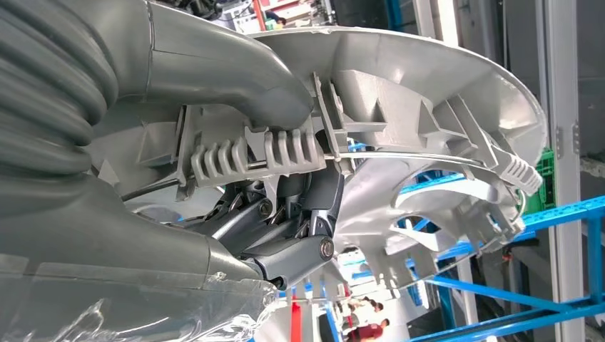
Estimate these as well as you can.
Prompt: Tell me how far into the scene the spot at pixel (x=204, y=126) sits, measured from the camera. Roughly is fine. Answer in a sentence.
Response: The spot at pixel (x=204, y=126) sits about 12 cm away.

